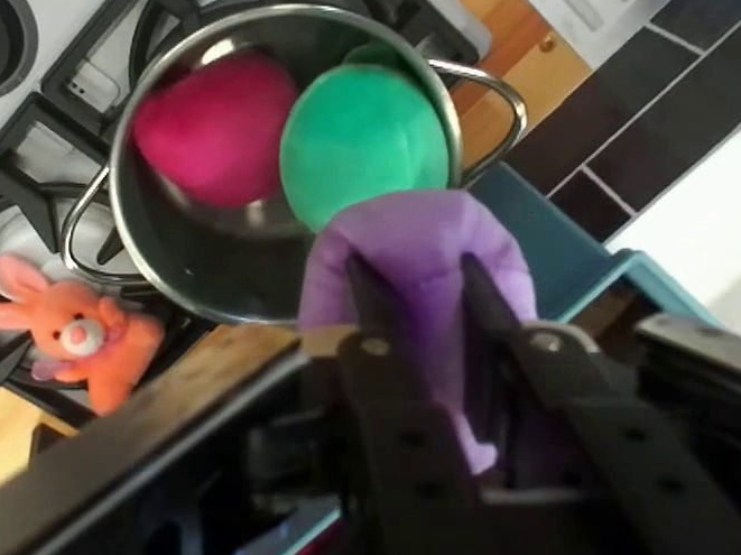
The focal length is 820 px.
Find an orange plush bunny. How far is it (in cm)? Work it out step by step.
Location: (98, 343)
Edge pixels: (3, 303), (141, 374)
Span in pixels = √((141 − 3)² + (374 − 303)²) = 155 px
Physical span ≈ 6.9 cm
Depth = focal length × physical span / span in pixels = 820 × 6.9 / 155 = 36.5 cm
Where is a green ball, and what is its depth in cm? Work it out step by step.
Location: (362, 144)
Edge pixels: (280, 166), (436, 111)
Span in pixels = √((436 − 280)² + (166 − 111)²) = 165 px
Physical span ≈ 5.6 cm
Depth = focal length × physical span / span in pixels = 820 × 5.6 / 165 = 27.8 cm
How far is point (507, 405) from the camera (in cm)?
12.9
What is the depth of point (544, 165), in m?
0.366
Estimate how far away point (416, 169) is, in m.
0.269
